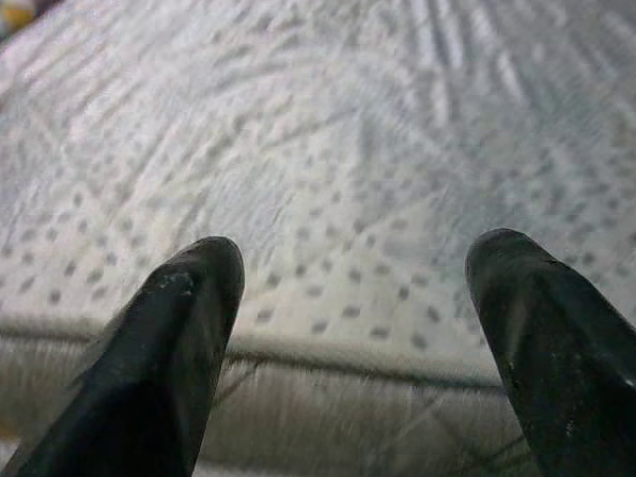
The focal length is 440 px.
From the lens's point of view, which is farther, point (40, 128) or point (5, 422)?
point (40, 128)

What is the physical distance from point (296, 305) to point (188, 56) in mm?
309

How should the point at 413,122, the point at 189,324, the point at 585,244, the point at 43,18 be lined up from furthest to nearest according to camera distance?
the point at 43,18 → the point at 413,122 → the point at 585,244 → the point at 189,324

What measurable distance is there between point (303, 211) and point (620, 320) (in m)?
0.206

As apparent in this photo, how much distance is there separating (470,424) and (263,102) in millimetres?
274

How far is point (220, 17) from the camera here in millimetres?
483

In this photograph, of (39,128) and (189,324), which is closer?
(189,324)

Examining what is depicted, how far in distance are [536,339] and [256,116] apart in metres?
0.299

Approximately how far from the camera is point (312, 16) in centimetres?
47.9

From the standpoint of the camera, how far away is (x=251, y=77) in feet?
1.249

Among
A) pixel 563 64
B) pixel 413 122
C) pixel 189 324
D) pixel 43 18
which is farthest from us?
pixel 43 18

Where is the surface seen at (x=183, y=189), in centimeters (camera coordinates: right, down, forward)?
(-8.5, -3.1, 27.7)

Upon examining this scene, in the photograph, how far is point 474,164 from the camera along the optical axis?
0.950 ft

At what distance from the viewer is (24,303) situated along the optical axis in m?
0.222

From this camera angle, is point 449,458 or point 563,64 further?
point 563,64

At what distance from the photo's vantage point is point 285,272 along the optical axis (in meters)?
0.229

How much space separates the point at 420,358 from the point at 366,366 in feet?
0.081

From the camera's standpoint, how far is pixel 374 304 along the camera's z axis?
214 millimetres

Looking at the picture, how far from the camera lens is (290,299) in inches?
8.54

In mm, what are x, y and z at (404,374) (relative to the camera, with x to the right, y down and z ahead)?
(38, 60, 192)

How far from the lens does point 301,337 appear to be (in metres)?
0.203

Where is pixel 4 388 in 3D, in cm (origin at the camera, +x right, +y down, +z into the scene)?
(-15.0, 7.2, 21.3)

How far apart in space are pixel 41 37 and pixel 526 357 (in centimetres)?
54.4
